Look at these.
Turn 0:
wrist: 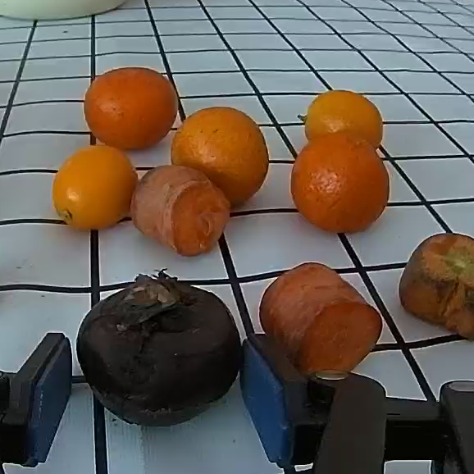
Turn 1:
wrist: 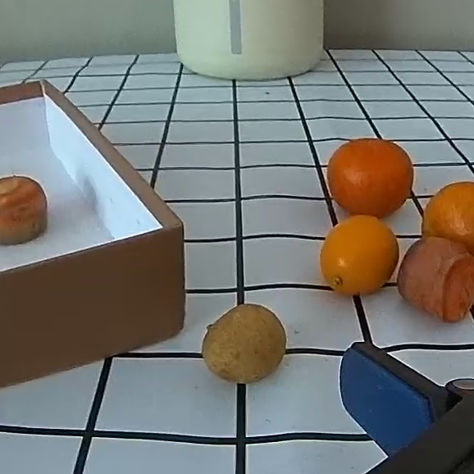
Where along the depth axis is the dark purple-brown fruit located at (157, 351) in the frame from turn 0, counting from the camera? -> 5.7 inches
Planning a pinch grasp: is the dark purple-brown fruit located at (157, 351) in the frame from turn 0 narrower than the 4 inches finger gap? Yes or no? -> Yes
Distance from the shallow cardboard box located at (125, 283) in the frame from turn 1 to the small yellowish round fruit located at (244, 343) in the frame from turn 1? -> 1.7 inches
